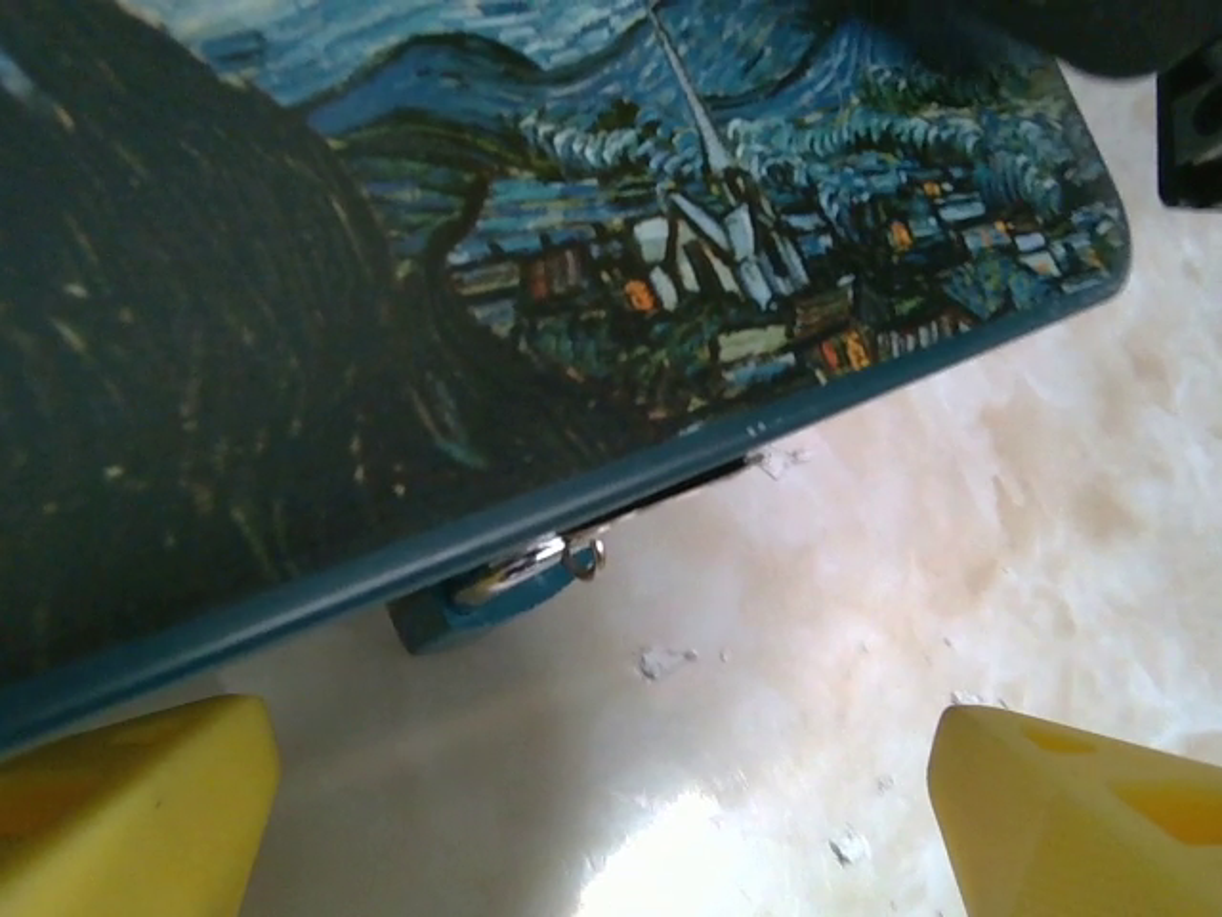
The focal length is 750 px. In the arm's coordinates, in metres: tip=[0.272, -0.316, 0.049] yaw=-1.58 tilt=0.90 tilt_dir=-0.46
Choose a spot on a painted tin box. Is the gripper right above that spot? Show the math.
Painted tin box: at (573, 230)
Going straight down, the gripper lands at: (504, 734)
Offset right in the image ~ -0.025 m, ignoring height (the point only appears right of the landing spot because of the viewpoint)
Offset up in the image ~ 0.042 m
Image right, in the arm's axes = (cos(yaw), sin(yaw)) = (cos(-1.58), sin(-1.58)) = (-0.009, -1.000)
Image up, in the arm's axes = (-sin(yaw), cos(yaw)) = (1.000, -0.009)
Move = offset right * image right + offset up * image up = -0.025 * (-0.009, -1.000) + 0.042 * (1.000, -0.009) = (0.042, 0.025) m
Goal = tip + move = (0.272, -0.316) + (0.042, 0.025) = (0.314, -0.291) m
Length of the move = sqrt(0.042**2 + 0.025**2) = 0.049 m
Lined up (within 0.02 m)? 0.049 >= 0.02, so no
